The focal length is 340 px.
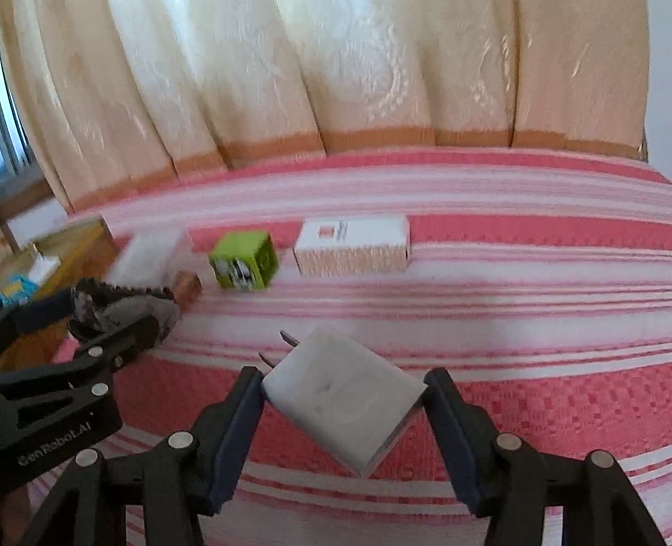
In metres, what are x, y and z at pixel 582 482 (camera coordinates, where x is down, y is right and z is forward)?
(0.048, 0.057, 0.051)

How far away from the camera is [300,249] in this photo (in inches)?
9.21

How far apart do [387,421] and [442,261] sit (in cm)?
16.4

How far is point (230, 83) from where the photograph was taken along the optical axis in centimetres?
39.9

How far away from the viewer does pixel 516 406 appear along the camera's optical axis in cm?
14.1

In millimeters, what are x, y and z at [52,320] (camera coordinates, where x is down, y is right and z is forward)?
(27, -175, 154)

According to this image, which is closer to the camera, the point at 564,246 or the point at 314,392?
the point at 314,392

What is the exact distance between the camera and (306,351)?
0.384 feet

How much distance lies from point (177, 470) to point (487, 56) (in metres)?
0.48

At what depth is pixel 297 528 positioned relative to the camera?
11.3 centimetres

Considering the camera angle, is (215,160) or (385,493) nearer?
(385,493)

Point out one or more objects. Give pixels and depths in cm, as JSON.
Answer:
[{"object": "white charger", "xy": [344, 397], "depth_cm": 10.4}, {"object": "green cube", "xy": [243, 260], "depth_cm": 22.9}]

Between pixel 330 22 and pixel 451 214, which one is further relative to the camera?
pixel 330 22

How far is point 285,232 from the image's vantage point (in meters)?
0.31

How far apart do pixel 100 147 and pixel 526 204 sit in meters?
0.64

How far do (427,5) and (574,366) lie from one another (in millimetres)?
413

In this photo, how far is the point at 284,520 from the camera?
117mm

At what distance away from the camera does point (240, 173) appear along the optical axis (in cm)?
46.5
